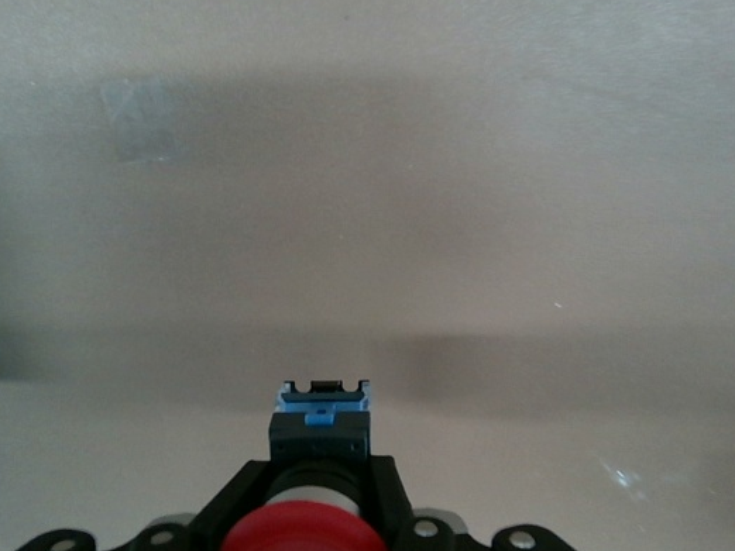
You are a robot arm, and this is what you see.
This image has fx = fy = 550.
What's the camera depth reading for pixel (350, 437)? It's 147 mm away.
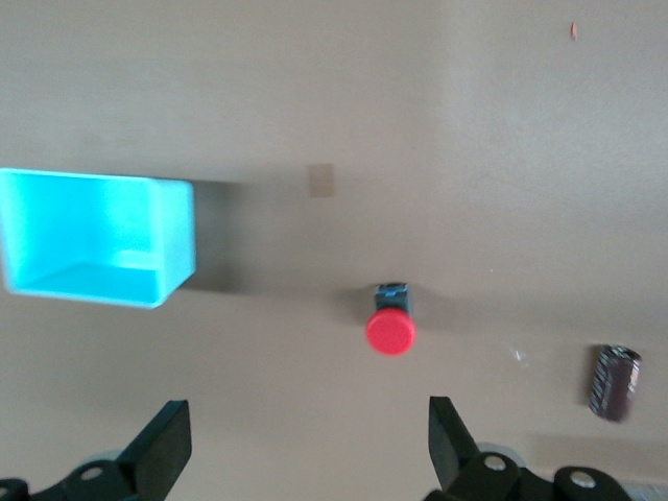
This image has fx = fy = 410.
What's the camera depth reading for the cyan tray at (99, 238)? It's 412 mm away.
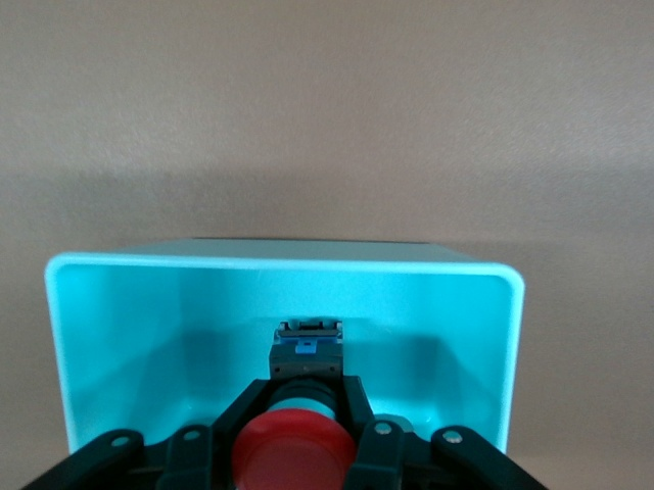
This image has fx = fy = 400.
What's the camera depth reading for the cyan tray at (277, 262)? It's 120 mm away.
